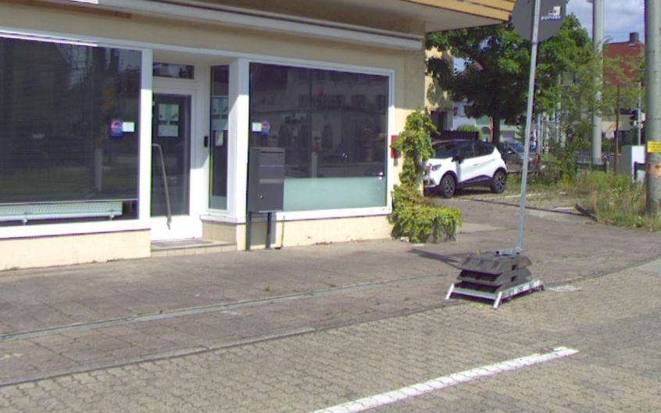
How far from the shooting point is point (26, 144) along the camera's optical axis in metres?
8.55

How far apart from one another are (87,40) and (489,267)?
516cm

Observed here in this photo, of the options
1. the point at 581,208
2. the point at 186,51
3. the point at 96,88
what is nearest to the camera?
the point at 96,88

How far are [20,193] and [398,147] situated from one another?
5924 millimetres

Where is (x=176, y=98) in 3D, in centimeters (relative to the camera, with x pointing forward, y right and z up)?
(1054, -211, 143)

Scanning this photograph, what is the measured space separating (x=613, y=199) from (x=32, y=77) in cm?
1289

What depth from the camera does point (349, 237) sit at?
11.8 metres

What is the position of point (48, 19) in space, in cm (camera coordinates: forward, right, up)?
(855, -318, 203)

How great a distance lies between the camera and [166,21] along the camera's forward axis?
9.53 meters

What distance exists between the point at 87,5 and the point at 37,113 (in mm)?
1356

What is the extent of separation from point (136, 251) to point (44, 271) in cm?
130

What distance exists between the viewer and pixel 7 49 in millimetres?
8332

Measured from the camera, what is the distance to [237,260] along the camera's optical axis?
9.52m

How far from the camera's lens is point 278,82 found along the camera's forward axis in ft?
35.6

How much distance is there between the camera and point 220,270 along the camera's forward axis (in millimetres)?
8767

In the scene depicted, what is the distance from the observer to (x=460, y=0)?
458 inches

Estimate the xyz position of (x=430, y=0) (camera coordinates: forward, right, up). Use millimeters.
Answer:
(11164, 1463, 2896)

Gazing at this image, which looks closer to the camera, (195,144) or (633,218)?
(195,144)

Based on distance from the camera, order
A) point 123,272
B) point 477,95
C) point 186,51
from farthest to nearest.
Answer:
point 477,95, point 186,51, point 123,272

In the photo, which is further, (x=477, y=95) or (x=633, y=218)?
(x=477, y=95)

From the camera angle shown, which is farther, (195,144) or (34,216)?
(195,144)

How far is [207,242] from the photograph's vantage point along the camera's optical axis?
10.3 meters

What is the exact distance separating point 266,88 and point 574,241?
5546 mm
